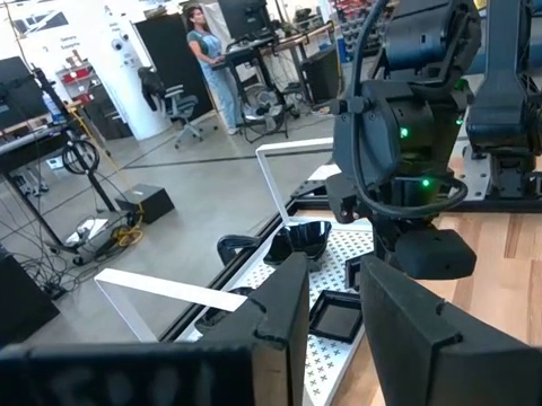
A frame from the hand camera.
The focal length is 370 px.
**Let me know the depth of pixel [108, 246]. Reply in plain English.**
In camera coordinates, pixel [108, 246] has a depth of 3.03 m.

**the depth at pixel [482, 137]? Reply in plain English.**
The distance between the camera and pixel [482, 137] comes out to 0.44 m.

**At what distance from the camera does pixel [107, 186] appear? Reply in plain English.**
The distance between the lens and pixel [107, 186] is 3.76 m.

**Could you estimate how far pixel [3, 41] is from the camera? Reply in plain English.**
Pixel [3, 41] appears at a camera distance of 4.22 m.

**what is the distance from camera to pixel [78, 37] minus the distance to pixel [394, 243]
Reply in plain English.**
The depth of pixel [78, 37] exceeds that of pixel [394, 243] by 4.36 m.

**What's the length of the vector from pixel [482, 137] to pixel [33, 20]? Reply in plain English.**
The real-world distance between pixel [482, 137] and pixel [33, 20] is approximately 5.40 m.

